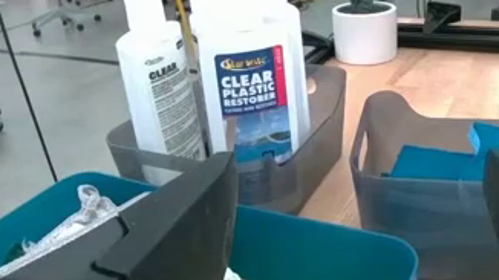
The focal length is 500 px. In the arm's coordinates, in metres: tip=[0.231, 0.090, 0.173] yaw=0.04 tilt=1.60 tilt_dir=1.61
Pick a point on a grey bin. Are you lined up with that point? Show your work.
Grey bin: at (288, 181)
Going straight down, the gripper lands: below the image
Gap right in the image ~ -0.041 m
Gap up in the image ~ 0.236 m
Image right, in the arm's axes = (cos(yaw), sin(yaw)) = (cos(0.04), sin(0.04)) = (0.999, 0.040)
Image up, in the arm's axes = (-sin(yaw), cos(yaw)) = (-0.040, 0.999)
Move = gap right * image right + gap up * image up = -0.041 * (0.999, 0.040) + 0.236 * (-0.040, 0.999) = (-0.050, 0.234) m
Target = tip + move = (0.231, 0.090) + (-0.050, 0.234) = (0.181, 0.324) m
Length of the move = sqrt((-0.050)**2 + 0.234**2) = 0.239 m
Lined up (within 0.02 m)? 0.239 >= 0.02, so no
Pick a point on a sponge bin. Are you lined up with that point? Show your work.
Sponge bin: at (427, 211)
Going straight down, the gripper lands: below the image
Gap right in the image ~ 0.053 m
Gap up in the image ~ 0.178 m
Image right, in the arm's axes = (cos(yaw), sin(yaw)) = (cos(0.04), sin(0.04)) = (0.999, 0.040)
Image up, in the arm's axes = (-sin(yaw), cos(yaw)) = (-0.040, 0.999)
Move = gap right * image right + gap up * image up = 0.053 * (0.999, 0.040) + 0.178 * (-0.040, 0.999) = (0.046, 0.180) m
Target = tip + move = (0.231, 0.090) + (0.046, 0.180) = (0.277, 0.270) m
Length of the move = sqrt(0.046**2 + 0.180**2) = 0.186 m
Lined up (within 0.02 m)? 0.186 >= 0.02, so no
